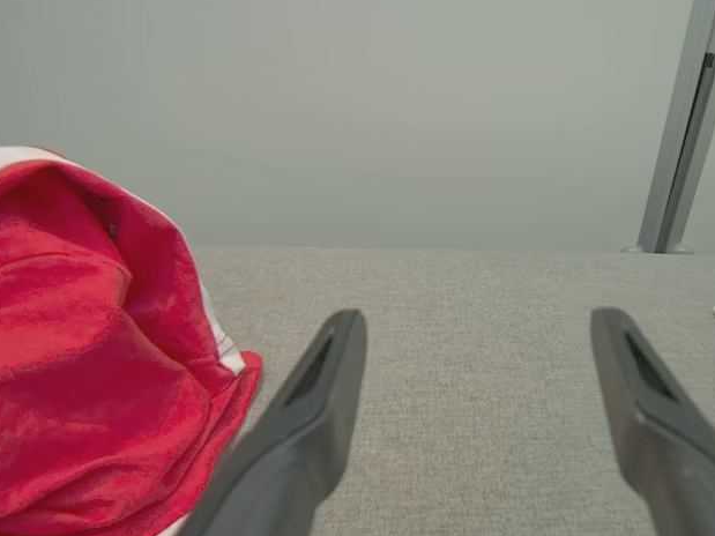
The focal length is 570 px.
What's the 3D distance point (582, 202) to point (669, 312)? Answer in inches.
15.1 inches.
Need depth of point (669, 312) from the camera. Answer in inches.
12.7 inches.
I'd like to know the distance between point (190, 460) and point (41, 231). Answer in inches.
3.7 inches.
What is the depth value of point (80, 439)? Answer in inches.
7.8 inches.
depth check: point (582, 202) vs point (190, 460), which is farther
Point (582, 202).
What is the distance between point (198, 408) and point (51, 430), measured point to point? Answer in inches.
2.2 inches.
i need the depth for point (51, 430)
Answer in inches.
7.5 inches.
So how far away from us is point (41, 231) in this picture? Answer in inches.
8.5 inches.
